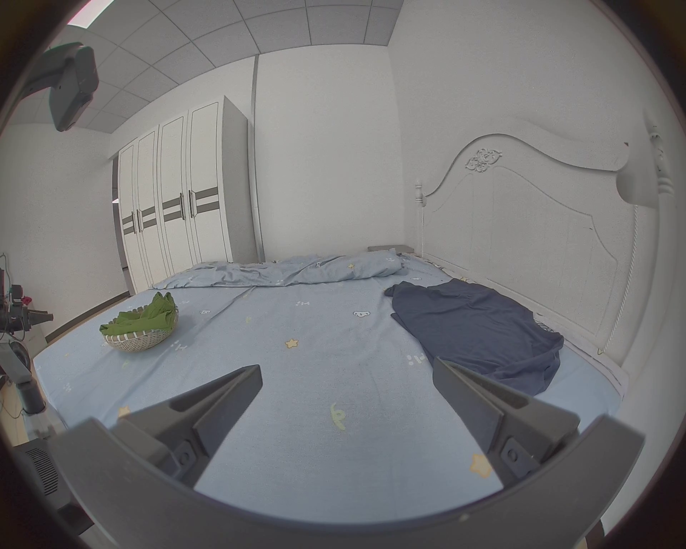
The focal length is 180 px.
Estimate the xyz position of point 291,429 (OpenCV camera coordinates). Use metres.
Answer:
(-0.077, 0.234, 0.227)

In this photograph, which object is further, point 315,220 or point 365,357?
point 315,220

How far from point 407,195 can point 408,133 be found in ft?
1.924

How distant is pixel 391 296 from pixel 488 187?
611 mm

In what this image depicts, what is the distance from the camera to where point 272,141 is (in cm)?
160.0

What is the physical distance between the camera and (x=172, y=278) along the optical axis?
39.40 inches

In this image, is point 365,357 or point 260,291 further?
point 260,291

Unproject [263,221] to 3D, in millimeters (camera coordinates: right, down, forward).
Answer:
(-832, -567, 1841)

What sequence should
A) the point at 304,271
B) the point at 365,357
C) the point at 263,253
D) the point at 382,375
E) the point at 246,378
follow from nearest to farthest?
the point at 246,378, the point at 382,375, the point at 365,357, the point at 304,271, the point at 263,253

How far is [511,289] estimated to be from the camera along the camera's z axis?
543mm

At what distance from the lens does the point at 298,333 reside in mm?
490

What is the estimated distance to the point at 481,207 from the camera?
66.1 centimetres

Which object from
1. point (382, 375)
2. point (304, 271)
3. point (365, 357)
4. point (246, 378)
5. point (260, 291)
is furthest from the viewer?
point (304, 271)

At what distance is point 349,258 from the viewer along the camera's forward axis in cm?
103.7

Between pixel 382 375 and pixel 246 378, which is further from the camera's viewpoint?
pixel 382 375

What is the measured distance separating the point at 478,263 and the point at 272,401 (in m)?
0.912

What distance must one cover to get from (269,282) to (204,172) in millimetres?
1248

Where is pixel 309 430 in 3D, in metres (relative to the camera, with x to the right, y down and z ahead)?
(-0.049, 0.233, 0.227)

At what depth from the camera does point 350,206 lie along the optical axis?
5.969ft

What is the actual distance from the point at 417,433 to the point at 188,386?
434 millimetres

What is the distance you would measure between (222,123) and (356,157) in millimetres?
1284

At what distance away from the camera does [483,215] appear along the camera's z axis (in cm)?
65.4

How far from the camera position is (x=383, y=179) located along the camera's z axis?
68.89 inches
